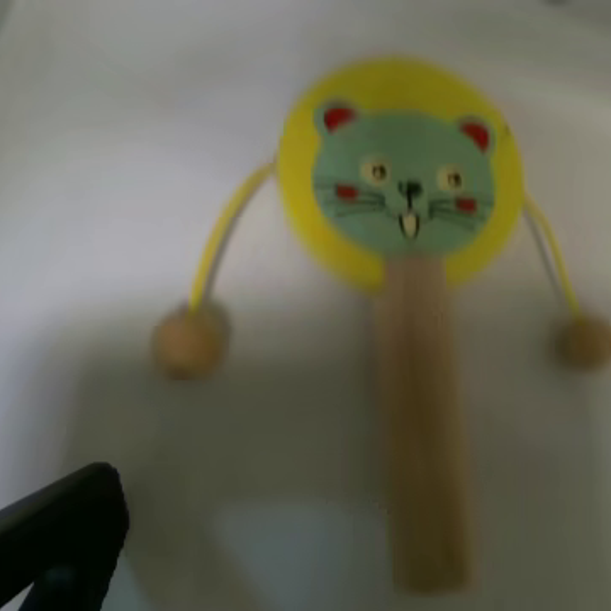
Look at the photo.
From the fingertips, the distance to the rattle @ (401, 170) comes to six centimetres.
